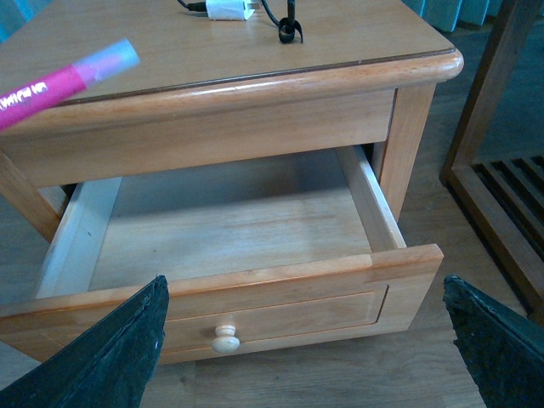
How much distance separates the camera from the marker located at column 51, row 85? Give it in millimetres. 188
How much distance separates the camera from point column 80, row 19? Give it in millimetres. 438
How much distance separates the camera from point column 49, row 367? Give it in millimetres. 63
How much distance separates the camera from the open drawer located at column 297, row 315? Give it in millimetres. 305
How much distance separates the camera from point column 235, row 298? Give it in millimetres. 273
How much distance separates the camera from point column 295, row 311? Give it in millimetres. 299
